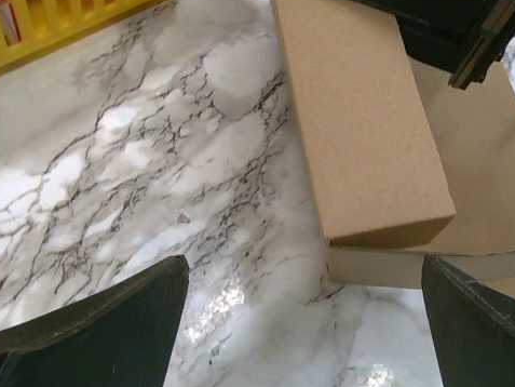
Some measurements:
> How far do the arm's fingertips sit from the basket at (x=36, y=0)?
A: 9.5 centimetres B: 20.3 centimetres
B
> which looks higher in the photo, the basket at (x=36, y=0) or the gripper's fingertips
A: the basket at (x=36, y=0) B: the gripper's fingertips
A
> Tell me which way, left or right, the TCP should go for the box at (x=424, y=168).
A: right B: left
A
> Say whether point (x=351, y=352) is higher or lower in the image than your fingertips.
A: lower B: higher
A
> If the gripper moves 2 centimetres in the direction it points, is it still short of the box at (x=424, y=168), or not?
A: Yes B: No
A
